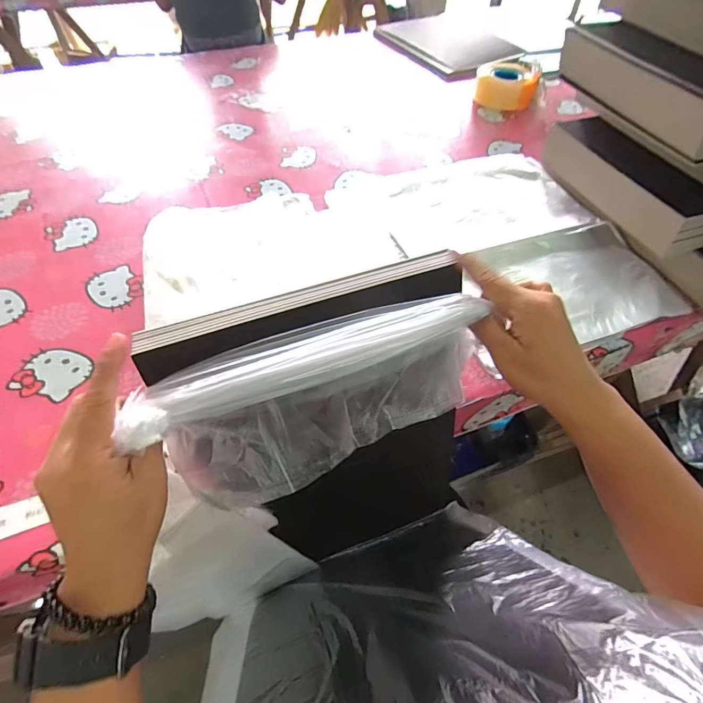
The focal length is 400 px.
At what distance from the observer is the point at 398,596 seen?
1.130 ft

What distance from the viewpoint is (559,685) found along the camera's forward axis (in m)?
0.21

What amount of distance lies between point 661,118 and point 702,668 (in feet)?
2.05

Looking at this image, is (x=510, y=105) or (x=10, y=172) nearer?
(x=10, y=172)

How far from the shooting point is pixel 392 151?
2.554 ft

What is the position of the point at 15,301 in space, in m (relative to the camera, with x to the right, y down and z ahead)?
(-0.458, -0.068, 0.548)

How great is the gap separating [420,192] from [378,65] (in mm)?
606

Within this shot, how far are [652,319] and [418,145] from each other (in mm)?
529

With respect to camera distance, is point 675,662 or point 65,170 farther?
point 65,170

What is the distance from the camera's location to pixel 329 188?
707mm

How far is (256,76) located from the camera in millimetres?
1000

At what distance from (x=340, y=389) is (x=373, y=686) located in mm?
189

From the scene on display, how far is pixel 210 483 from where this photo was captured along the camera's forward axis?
11.40 inches

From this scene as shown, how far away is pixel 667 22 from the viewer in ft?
1.66

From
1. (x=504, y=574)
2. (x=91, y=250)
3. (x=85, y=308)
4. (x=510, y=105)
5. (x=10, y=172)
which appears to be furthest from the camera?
(x=510, y=105)

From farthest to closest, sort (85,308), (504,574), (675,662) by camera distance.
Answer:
(85,308) > (504,574) > (675,662)

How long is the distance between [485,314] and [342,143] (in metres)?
0.65

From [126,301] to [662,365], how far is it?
1.70 metres

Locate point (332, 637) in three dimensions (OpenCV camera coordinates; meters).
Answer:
(-0.016, 0.229, 0.321)

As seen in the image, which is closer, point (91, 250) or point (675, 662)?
point (675, 662)

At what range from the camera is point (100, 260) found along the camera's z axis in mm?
596

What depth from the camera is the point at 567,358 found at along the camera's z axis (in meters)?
0.27

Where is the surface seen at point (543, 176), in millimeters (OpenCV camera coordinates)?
(345, -315, 723)
